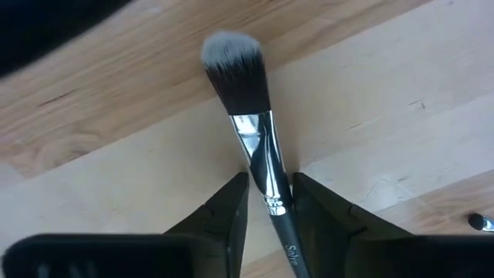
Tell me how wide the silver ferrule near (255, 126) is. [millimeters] 11mm.
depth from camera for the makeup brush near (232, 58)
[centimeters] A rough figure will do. 7cm.
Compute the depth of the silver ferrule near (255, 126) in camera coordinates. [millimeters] 81mm.
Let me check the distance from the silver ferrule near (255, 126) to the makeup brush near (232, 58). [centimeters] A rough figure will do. 2cm.
